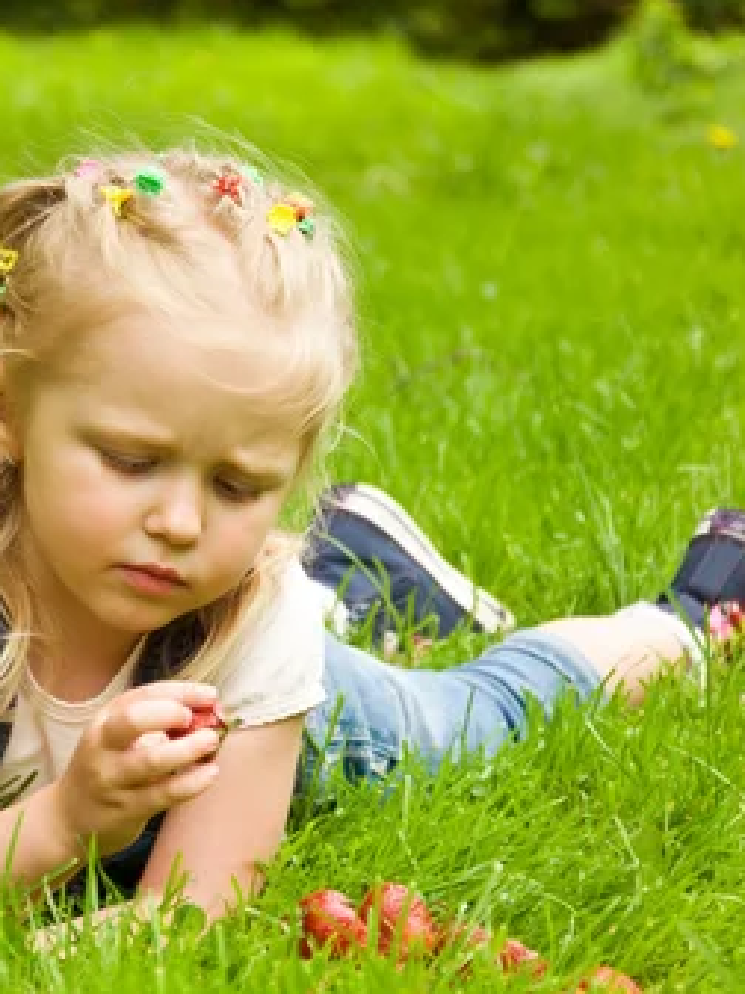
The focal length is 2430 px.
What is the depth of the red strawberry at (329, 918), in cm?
234.2
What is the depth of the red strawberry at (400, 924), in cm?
231.8
